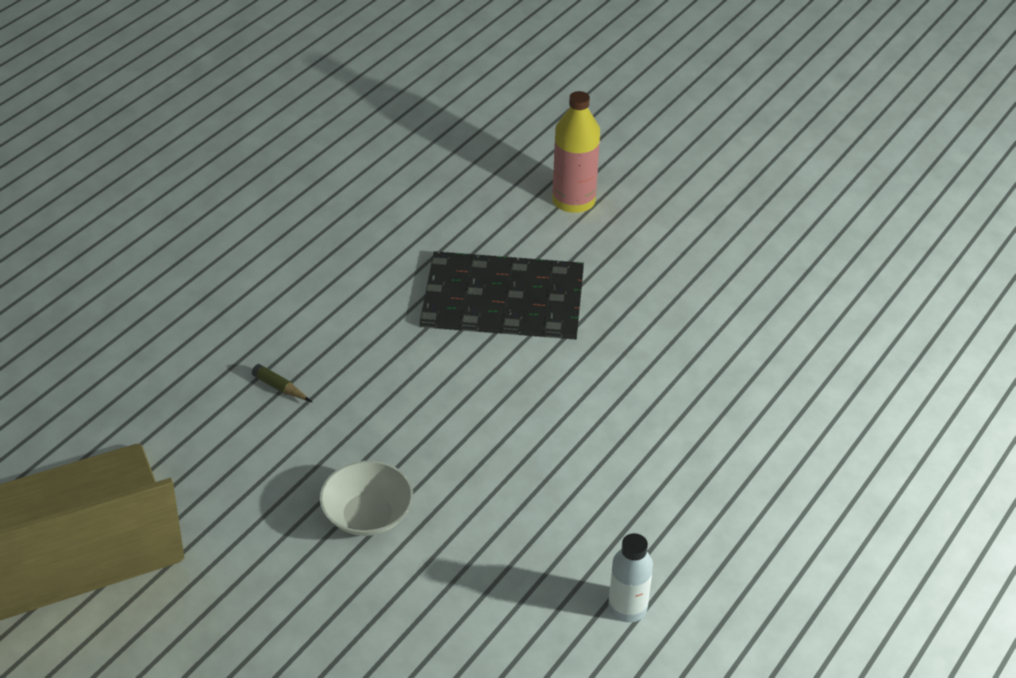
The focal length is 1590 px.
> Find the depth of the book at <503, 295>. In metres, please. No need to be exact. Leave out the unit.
2.3
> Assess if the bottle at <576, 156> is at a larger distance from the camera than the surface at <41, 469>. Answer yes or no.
Yes.
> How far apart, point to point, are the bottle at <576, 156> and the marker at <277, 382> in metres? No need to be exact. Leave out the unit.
0.6
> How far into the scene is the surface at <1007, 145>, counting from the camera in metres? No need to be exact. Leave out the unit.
2.6
